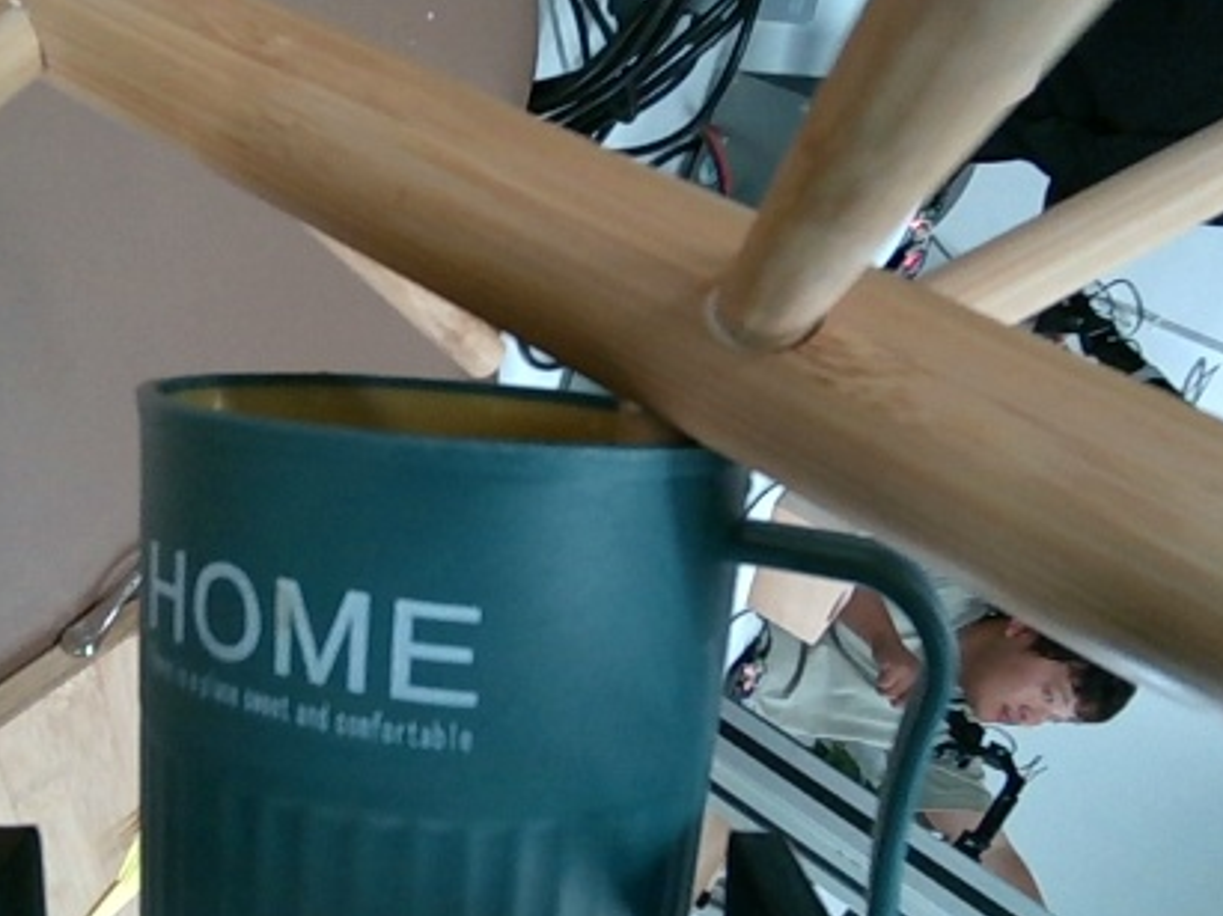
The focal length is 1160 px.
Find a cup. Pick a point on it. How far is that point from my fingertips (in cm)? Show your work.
Where the fingertips would meet: at (383, 897), depth ≈ 16.4 cm
Cup: at (435, 605), depth ≈ 11.9 cm
Ahead = object depth − fingertip depth = 11.9 − 16.4 = -4.5 cm
Right of the fingertips ≈ 0.8 cm
Down from the fingertips ≈ -4.8 cm
Distance = √(ahead² + right² + down²) = √((-4.5)² + 0.8² + (-4.8)²) = 6.6 cm
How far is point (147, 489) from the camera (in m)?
0.137
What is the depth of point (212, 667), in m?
0.129
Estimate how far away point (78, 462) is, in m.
0.395
